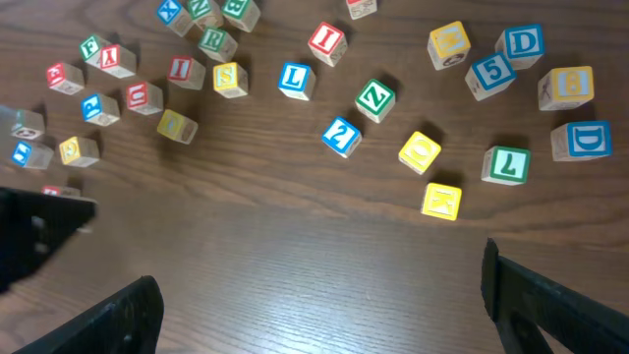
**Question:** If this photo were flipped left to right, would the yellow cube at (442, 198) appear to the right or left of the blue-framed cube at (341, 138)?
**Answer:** left

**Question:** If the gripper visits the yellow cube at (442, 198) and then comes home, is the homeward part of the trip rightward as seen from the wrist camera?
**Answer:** no

